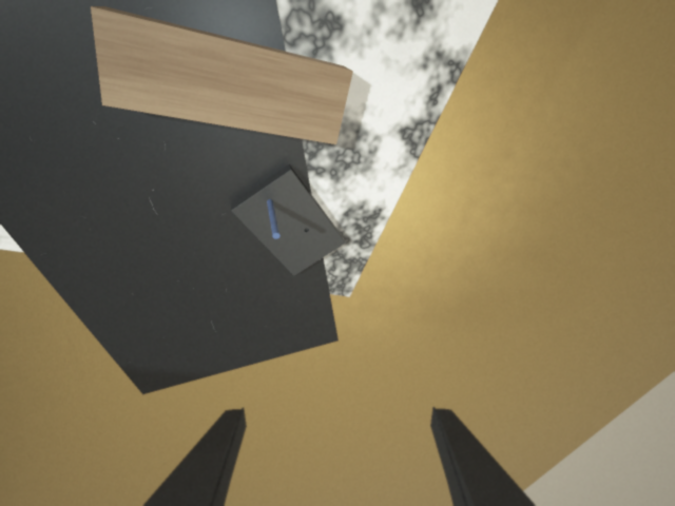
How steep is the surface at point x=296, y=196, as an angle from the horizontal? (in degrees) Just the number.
0
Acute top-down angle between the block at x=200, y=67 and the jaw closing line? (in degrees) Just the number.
14
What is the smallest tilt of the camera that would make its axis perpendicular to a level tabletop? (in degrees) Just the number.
38
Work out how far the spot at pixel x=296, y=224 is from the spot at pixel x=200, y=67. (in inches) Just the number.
6.1
